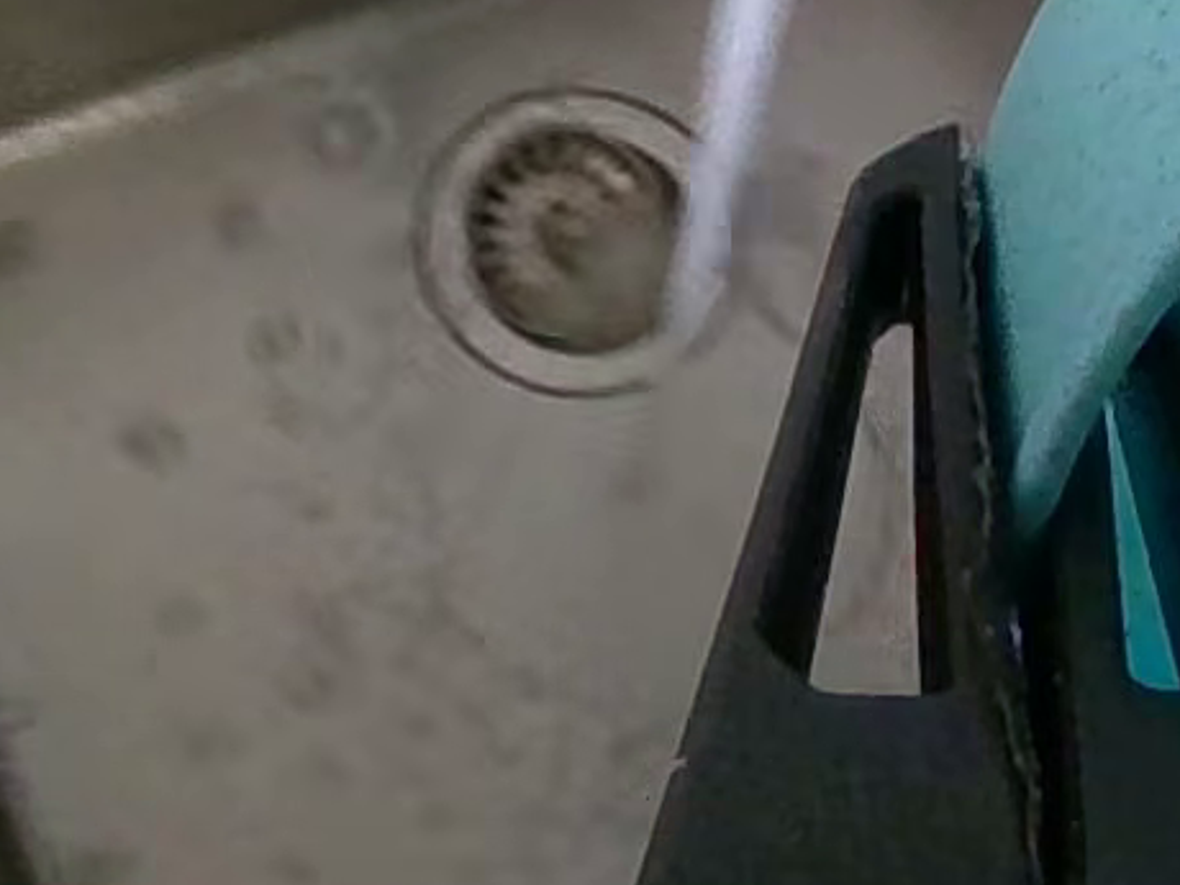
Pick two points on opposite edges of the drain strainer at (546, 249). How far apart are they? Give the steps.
Actual span ≈ 11.4 cm
Edges: (533, 388), (563, 90)
Span in pixels = sqrt((563 - 533)^2 + (388 - 90)^2) = 300 px
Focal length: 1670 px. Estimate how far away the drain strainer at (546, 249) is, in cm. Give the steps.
Depth = focal length * actual span / span in pixels = 1670 * 11.4 / 300 = 63.5 cm
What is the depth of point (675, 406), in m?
0.595
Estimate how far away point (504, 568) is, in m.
0.565
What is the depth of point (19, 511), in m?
0.537
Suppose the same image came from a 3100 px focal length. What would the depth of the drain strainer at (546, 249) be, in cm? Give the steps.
Depth = focal length * actual span / span in pixels = 3100 * 11.4 / 300 = 117.8 cm
